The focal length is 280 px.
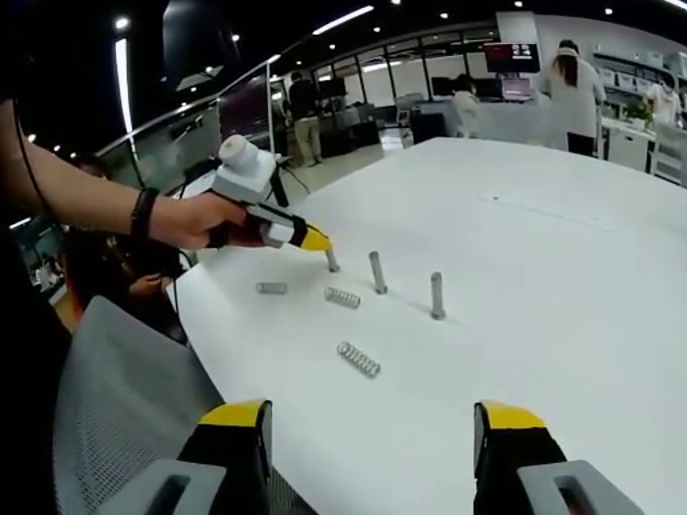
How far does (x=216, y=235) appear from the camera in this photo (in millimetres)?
340

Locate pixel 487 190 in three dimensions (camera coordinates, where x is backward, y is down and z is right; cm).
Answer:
(-55.7, -15.6, 31.5)

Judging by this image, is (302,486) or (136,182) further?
(136,182)

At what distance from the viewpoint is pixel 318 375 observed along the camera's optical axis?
0.273m

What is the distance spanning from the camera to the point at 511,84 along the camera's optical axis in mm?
2411

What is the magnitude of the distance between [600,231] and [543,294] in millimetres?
237

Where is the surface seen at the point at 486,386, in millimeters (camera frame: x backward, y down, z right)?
(-211, 114, 127)

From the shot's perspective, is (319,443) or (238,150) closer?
(319,443)

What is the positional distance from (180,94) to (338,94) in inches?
128.46

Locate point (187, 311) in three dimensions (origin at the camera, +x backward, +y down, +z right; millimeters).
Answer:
(-448, 90, -283)

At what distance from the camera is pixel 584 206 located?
41.8 centimetres

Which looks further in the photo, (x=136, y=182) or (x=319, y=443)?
(x=136, y=182)

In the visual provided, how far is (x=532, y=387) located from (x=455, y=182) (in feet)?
1.782

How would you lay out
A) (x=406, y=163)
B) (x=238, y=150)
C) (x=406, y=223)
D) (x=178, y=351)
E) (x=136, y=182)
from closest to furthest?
(x=238, y=150) < (x=178, y=351) < (x=406, y=223) < (x=406, y=163) < (x=136, y=182)

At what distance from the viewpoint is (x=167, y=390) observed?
26.2 centimetres

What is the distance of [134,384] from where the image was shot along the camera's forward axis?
222mm

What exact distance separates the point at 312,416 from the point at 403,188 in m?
0.559

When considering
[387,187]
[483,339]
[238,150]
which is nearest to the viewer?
[483,339]

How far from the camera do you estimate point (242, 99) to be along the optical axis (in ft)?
2.078

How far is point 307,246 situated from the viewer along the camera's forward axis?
37.1 cm

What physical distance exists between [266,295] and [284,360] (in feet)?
0.475

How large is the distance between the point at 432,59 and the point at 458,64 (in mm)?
501

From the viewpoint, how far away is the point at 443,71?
168.15 inches
